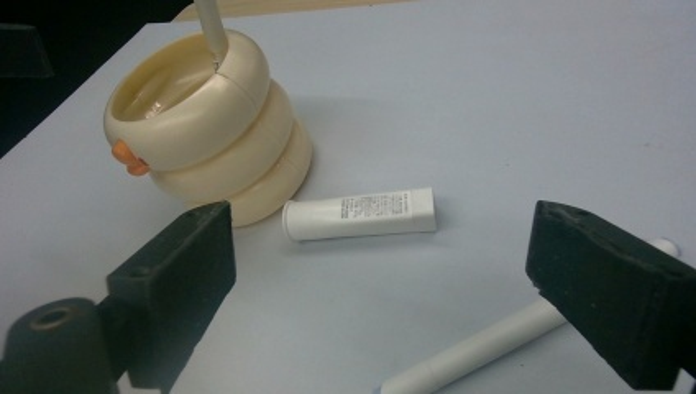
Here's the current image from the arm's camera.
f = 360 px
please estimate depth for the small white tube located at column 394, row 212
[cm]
The small white tube located at column 394, row 212 sits about 19.5 cm away.
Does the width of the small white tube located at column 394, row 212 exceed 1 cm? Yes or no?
Yes.
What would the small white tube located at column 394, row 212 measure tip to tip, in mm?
I'd guess 88 mm.
